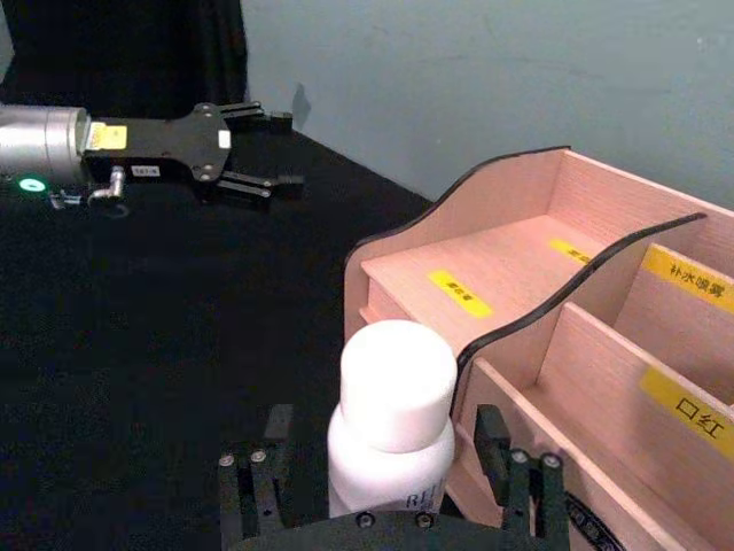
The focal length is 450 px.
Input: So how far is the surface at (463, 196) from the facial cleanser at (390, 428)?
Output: About 215 mm apart.
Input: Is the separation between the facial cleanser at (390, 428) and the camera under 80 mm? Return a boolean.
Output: False
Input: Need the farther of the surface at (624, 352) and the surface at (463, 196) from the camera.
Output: I'd go with the surface at (463, 196).
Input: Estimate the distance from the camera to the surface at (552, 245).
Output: Its depth is about 325 mm.
